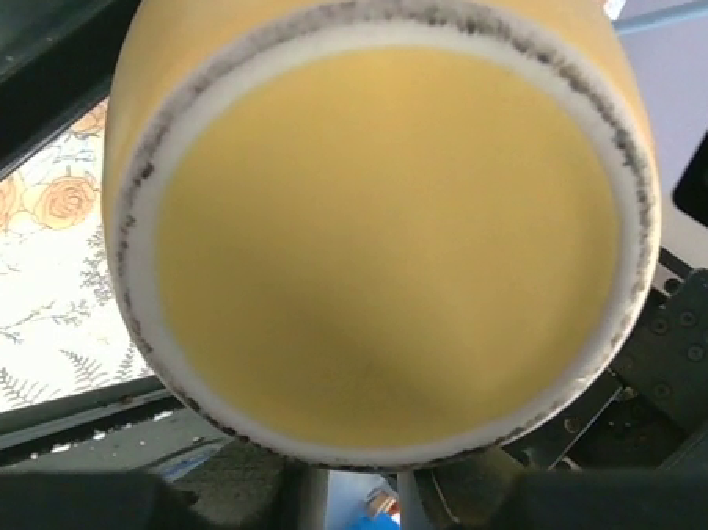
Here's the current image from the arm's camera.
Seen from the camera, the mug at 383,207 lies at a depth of 2.5 inches.
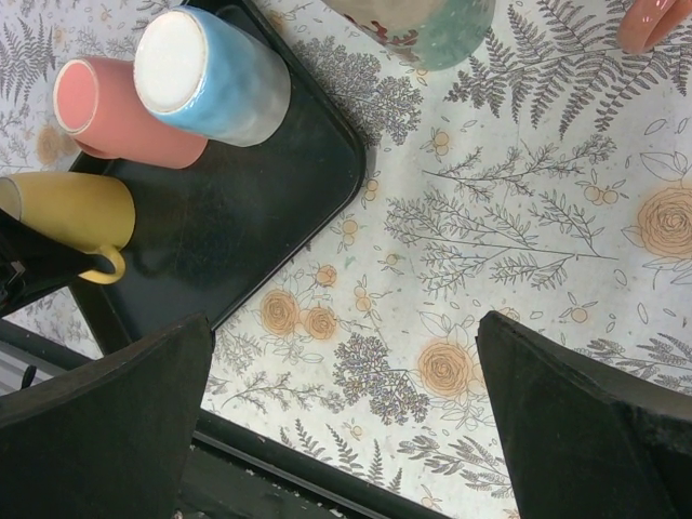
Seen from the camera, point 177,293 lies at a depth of 17.8 inches.
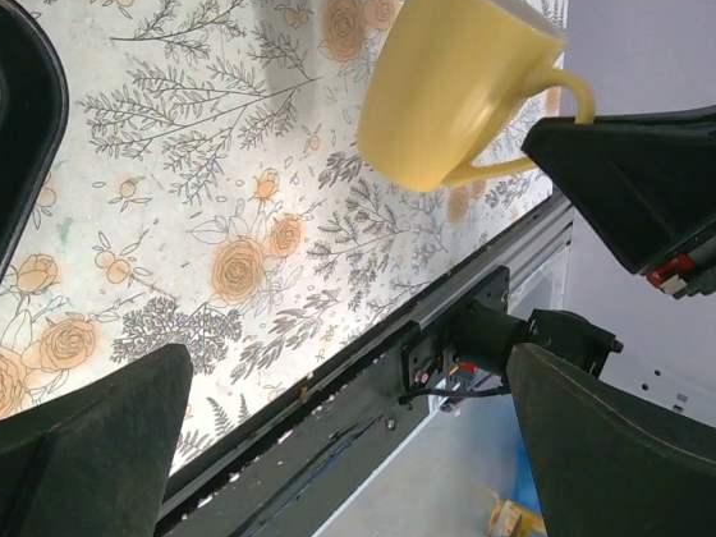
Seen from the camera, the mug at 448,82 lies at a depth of 10.3 inches.
